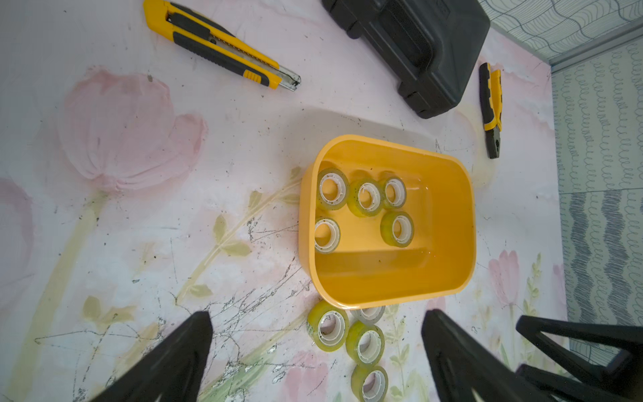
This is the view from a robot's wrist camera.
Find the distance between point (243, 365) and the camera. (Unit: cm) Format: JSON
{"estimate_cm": 23.1}
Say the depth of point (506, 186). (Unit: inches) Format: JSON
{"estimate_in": 17.7}
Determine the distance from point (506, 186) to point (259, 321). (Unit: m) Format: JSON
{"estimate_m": 0.507}
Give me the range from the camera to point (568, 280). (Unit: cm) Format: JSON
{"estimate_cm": 56.6}
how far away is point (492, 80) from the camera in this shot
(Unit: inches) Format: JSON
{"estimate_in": 16.9}
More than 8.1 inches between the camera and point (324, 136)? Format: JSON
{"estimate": true}
